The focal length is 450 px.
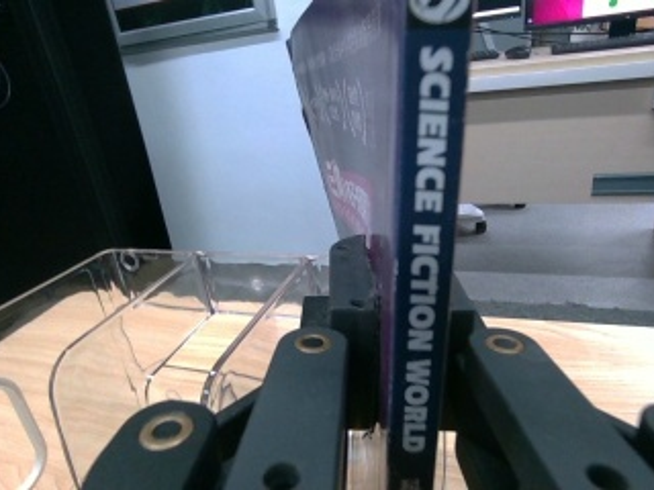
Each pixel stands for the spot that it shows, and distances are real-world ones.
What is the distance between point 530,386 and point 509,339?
13 mm

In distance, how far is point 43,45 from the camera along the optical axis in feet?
4.310

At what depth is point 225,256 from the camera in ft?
0.983

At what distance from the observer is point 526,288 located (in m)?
1.526

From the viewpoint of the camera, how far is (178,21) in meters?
1.509

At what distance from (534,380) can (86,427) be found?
0.219 m

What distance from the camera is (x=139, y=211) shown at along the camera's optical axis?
5.353ft

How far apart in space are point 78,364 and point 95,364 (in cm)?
1.6

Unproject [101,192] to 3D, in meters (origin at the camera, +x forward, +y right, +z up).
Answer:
(1.536, -0.767, 0.177)

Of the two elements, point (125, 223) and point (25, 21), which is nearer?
point (25, 21)

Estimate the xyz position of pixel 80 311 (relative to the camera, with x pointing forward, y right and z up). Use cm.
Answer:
(29.4, -16.0, -4.3)

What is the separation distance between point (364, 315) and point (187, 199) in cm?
183.0

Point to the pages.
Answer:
(350, 113)

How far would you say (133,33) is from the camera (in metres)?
1.572

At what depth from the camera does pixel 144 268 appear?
0.310 metres

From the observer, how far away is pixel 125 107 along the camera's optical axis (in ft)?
4.964

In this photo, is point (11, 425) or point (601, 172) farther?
point (601, 172)
